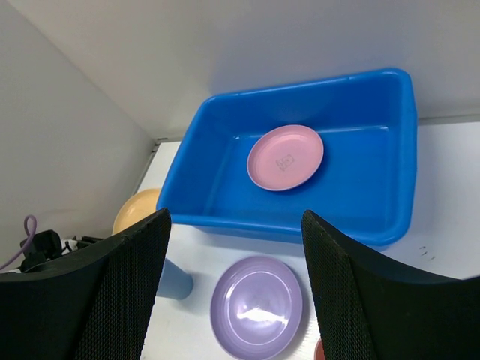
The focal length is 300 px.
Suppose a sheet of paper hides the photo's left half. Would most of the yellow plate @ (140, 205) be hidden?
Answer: yes
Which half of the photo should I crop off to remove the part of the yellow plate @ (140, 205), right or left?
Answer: left
